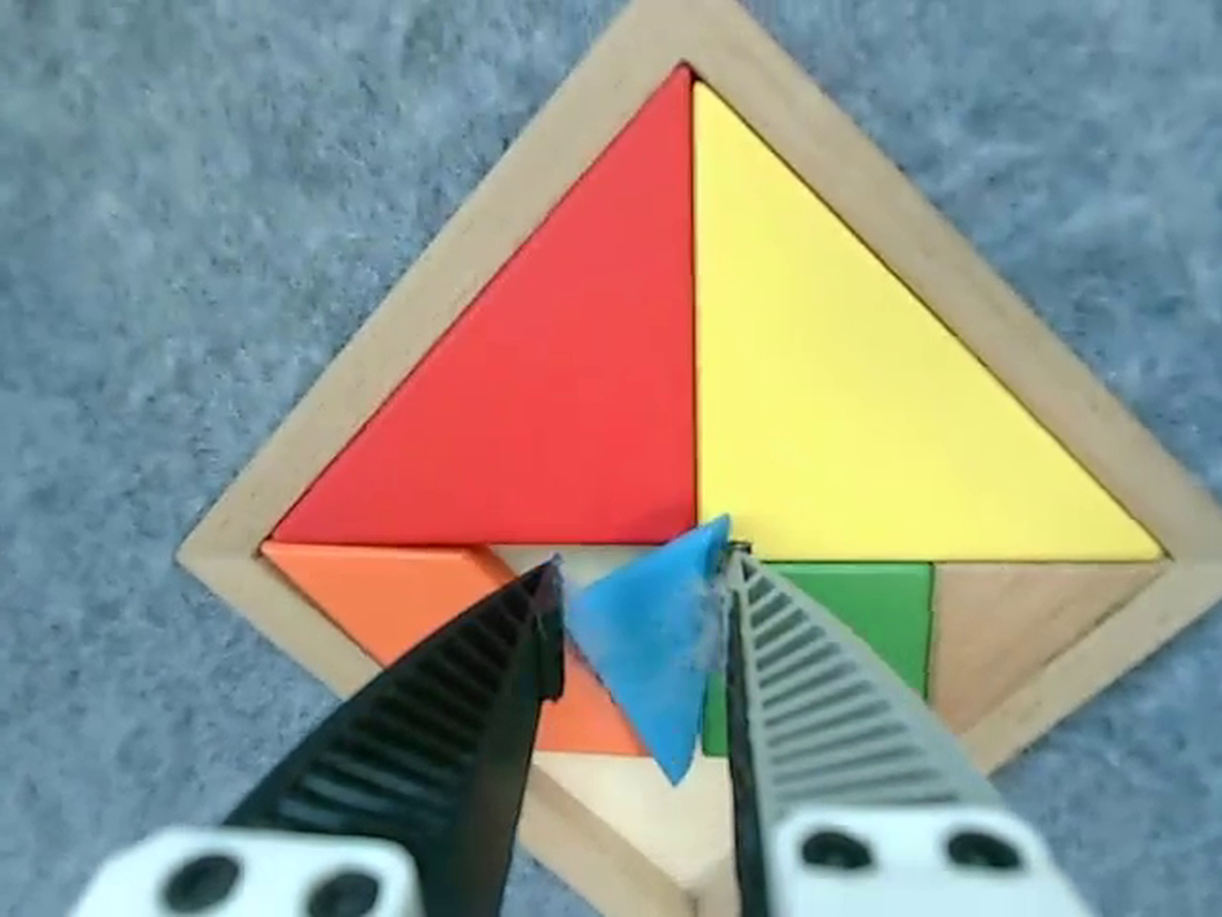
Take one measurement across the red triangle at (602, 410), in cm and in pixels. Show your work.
Physical size ≈ 4.2 cm
Endpoints: (476, 300), (693, 489)
Size in pixels = √((693 − 476)² + (489 − 300)²) = 288 px
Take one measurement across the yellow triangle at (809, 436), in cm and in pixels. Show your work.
Physical size ≈ 3.9 cm
Endpoints: (731, 514), (932, 316)
Size in pixels = √((932 − 731)² + (514 − 316)²) = 282 px
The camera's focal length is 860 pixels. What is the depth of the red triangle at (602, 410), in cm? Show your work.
Distance = focal length × physical size / size in pixels = 860 × 4.2 / 288 = 12.5 cm
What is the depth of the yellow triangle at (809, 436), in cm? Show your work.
Distance = focal length × physical size / size in pixels = 860 × 3.9 / 282 = 11.9 cm
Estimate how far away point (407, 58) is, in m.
0.124
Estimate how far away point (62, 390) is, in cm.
14.2
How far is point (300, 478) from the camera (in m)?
0.134
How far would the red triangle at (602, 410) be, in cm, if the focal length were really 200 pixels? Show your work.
Distance = focal length × physical size / size in pixels = 200 × 4.2 / 288 = 2.9 cm
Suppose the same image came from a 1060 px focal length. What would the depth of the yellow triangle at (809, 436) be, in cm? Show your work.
Distance = focal length × physical size / size in pixels = 1060 × 3.9 / 282 = 14.7 cm
